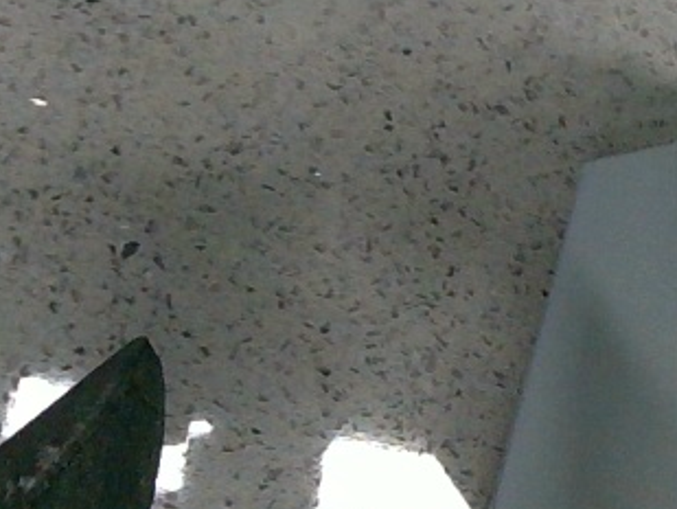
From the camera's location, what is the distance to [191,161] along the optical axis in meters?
0.191

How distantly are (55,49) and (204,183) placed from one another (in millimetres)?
41

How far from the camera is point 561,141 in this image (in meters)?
0.199

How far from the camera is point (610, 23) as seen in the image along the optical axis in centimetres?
20.0

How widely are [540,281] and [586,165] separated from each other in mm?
29

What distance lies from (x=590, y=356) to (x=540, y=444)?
24 millimetres

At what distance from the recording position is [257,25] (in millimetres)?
192

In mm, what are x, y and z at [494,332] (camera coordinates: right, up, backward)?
(36, -18, -198)

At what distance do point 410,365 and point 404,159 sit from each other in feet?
0.151

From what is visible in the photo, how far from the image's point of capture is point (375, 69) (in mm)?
194

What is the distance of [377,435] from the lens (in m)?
0.195

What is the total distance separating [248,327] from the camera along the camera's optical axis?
0.192 metres

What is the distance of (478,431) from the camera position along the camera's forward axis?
198mm

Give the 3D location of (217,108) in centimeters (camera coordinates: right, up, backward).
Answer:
(-2.6, 3.2, -19.1)

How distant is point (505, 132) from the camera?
0.198m

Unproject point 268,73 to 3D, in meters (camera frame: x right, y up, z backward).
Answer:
(-0.015, 0.040, -0.192)

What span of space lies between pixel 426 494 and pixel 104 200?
9.4 centimetres

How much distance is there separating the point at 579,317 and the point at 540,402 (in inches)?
0.83
